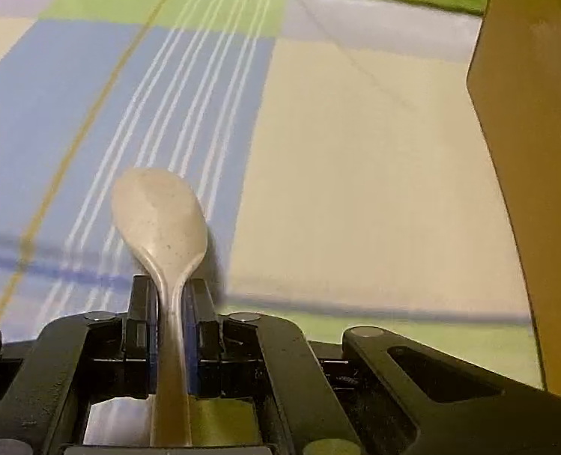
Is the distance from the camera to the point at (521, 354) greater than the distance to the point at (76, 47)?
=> no
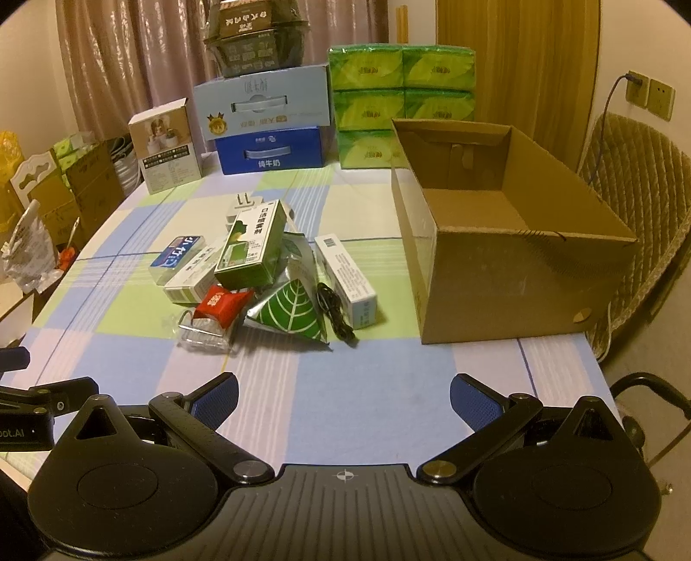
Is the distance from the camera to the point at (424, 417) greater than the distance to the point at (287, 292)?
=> no
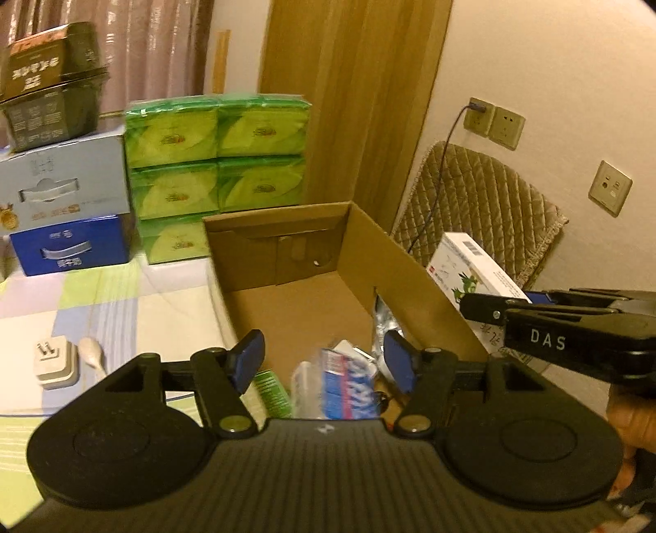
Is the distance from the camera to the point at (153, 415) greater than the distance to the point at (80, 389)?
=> no
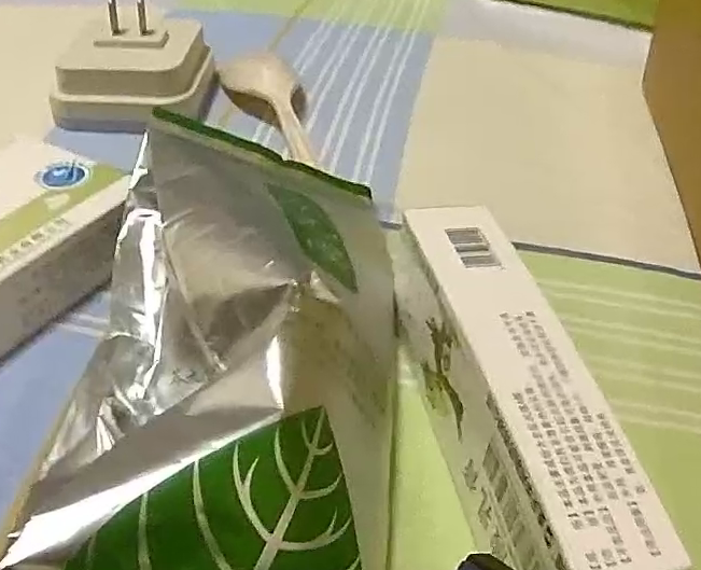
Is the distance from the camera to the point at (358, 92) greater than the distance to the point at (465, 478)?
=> yes
